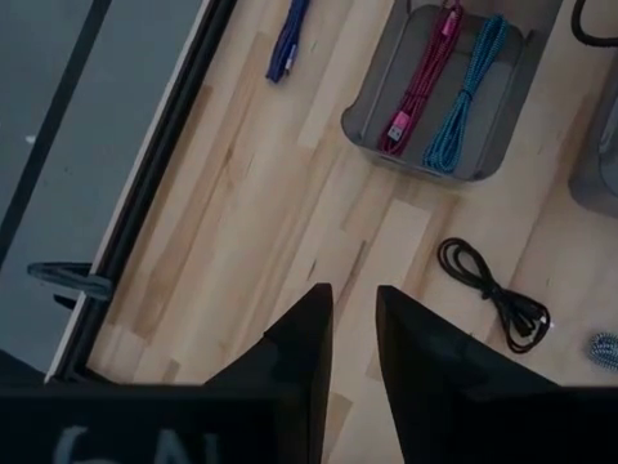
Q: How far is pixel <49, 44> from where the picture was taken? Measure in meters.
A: The depth is 1.675 metres.
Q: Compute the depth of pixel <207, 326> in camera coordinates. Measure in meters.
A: The depth is 0.460 metres.
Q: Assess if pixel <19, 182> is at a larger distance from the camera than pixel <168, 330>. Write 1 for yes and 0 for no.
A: 1
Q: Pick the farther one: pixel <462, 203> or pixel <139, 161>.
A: Pixel <139, 161> is more distant.
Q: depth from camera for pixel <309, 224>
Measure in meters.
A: Maybe 0.446 metres.
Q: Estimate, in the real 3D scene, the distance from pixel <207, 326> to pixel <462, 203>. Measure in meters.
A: It comes to 0.301 metres.
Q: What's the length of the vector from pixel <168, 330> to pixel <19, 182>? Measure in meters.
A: I'd say 1.539 metres.
